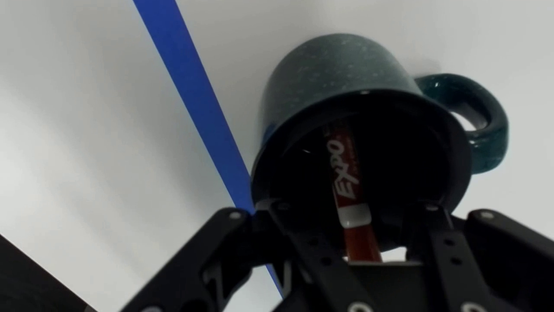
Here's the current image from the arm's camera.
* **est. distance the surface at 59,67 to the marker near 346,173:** 7.7 inches
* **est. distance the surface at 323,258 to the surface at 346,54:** 4.4 inches
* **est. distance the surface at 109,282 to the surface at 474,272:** 15.0 inches
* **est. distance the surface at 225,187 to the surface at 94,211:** 5.0 inches
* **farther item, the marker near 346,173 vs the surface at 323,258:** the marker near 346,173
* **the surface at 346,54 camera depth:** 6.4 inches
